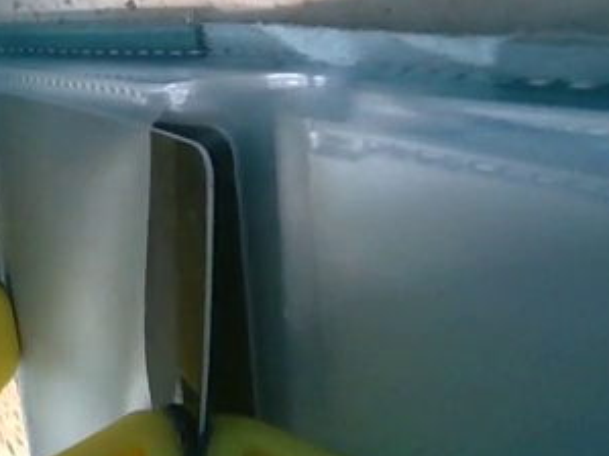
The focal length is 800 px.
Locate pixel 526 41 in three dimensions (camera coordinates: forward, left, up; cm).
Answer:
(7.0, -1.9, 1.6)

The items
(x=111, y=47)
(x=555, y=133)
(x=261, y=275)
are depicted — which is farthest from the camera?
(x=111, y=47)

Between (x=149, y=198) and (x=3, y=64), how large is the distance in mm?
45

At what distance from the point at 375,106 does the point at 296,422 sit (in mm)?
35

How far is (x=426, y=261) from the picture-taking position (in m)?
0.07

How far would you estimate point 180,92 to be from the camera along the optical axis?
0.298ft

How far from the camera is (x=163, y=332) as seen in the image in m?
0.10

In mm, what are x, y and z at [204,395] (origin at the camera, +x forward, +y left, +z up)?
(84, 11, -18)

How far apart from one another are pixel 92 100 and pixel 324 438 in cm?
5.1

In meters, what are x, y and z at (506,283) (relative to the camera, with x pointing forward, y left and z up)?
(0.068, -0.016, -0.004)

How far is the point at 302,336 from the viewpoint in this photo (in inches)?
3.28

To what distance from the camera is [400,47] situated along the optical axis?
77 mm

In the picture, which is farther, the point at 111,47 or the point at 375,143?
the point at 111,47

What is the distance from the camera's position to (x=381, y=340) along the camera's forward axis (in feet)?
0.25

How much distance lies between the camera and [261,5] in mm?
88

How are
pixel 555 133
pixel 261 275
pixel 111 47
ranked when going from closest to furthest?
1. pixel 555 133
2. pixel 261 275
3. pixel 111 47

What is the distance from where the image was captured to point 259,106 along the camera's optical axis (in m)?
0.08

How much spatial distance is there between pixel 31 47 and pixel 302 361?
0.224ft

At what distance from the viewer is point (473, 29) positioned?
2.91 inches

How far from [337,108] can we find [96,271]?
0.05 meters

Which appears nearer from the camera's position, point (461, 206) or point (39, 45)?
point (461, 206)
